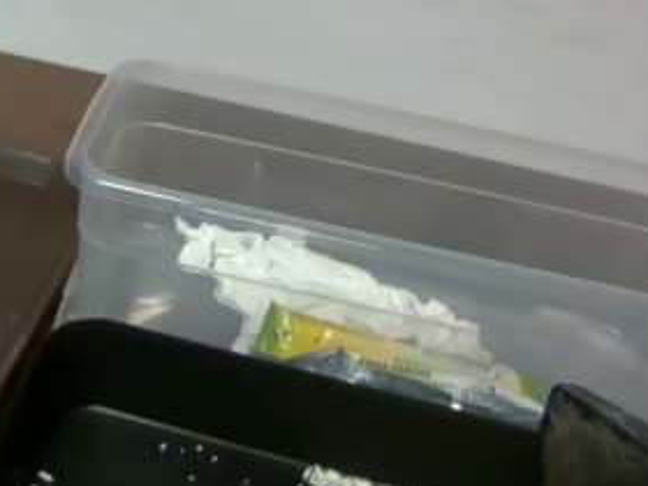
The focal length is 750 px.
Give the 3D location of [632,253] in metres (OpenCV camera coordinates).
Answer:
(0.162, 0.004, 0.454)

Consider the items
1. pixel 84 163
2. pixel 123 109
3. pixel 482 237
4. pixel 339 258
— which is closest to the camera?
pixel 84 163

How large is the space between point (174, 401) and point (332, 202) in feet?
0.546

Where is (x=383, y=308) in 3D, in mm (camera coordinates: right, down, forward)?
(21, 25, 311)

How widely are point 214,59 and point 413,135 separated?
227mm

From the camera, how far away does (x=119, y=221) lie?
0.278 m

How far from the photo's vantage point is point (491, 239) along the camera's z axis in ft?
1.504

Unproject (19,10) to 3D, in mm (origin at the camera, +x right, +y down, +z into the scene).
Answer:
(-242, -187, 558)

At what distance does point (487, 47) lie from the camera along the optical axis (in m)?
0.592

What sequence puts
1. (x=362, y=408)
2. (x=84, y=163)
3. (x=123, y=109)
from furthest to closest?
(x=123, y=109) → (x=362, y=408) → (x=84, y=163)

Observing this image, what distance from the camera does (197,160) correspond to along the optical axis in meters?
0.408

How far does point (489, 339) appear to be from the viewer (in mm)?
320

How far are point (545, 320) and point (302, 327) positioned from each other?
0.092 metres

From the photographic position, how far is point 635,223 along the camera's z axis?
44.5 cm

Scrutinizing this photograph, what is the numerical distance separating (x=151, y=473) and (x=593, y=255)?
0.286 m

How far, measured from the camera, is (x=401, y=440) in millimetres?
321

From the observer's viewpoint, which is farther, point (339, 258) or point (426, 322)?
point (426, 322)

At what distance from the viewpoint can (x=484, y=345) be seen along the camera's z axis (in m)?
0.322

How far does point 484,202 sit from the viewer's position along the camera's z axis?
44.8 cm

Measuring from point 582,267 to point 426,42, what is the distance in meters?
0.212

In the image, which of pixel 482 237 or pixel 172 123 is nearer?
pixel 172 123

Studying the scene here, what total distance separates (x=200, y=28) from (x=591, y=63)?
0.957 ft

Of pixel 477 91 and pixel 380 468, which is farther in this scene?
pixel 477 91
